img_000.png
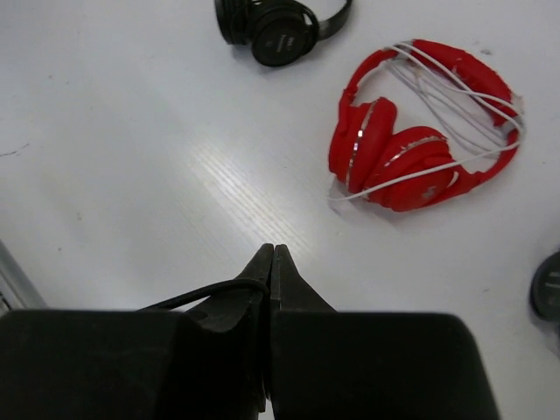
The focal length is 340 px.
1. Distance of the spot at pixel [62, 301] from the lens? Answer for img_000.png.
36.3 cm
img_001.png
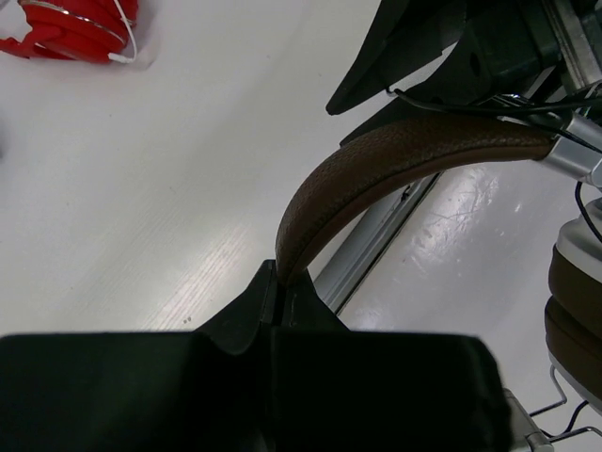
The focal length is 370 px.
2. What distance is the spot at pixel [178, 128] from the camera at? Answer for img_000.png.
39.6 cm
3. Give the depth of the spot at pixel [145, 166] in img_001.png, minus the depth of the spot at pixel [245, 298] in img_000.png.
31.5 cm
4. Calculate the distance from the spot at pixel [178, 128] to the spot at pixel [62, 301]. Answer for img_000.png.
22.6 cm
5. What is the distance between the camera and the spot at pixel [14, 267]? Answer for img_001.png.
38.4 cm
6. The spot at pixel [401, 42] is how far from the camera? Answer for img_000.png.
36.9 cm
